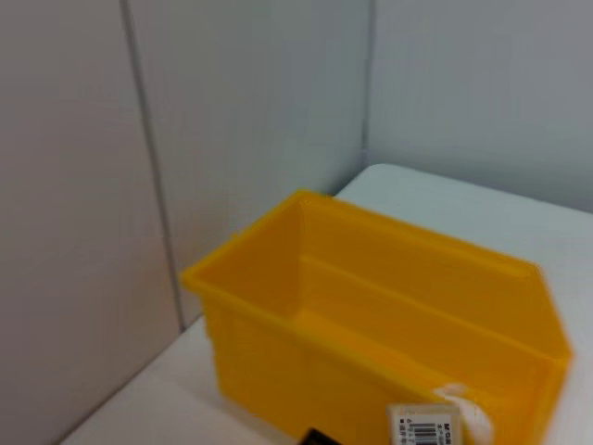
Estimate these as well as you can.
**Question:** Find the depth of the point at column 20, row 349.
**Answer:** 13.2 inches

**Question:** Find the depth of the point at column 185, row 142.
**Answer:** 16.6 inches

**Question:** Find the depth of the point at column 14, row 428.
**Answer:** 13.8 inches

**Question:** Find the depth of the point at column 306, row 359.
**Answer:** 13.0 inches

